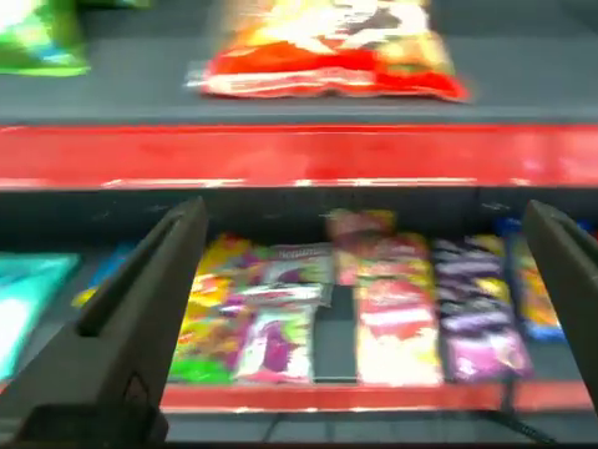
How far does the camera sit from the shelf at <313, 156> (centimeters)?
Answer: ~26.7 cm.
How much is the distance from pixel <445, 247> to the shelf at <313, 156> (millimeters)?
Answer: ~491 mm.
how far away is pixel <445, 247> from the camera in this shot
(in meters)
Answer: ~0.686 m.
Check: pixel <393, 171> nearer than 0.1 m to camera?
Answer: No.
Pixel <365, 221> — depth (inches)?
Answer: ~28.3 in.
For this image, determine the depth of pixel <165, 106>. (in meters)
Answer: ~0.284 m.
